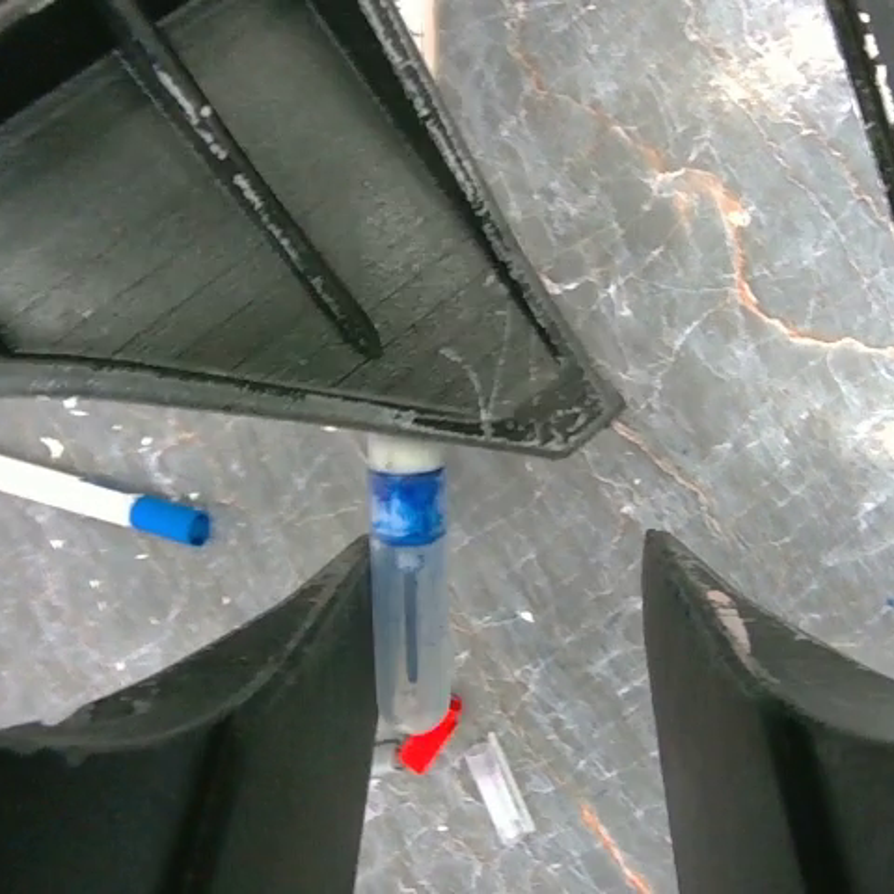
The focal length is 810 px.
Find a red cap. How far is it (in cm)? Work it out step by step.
Location: (418, 753)
Edge pixels: (404, 765), (461, 709)
Span in pixels = √((461 - 404)² + (765 - 709)²) = 80 px
Real span ≈ 3.3 cm
Distance from the camera = focal length × real span / span in pixels = 810 × 3.3 / 80 = 33.4 cm
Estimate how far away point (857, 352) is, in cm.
25.7
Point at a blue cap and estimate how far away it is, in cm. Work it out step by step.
Location: (176, 522)
Edge pixels: (130, 509), (209, 531)
Span in pixels = √((209 - 130)² + (531 - 509)²) = 82 px
Real span ≈ 3.4 cm
Distance from the camera = focal length × real span / span in pixels = 810 × 3.4 / 82 = 33.6 cm
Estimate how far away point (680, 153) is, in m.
0.260
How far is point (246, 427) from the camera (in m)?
0.327
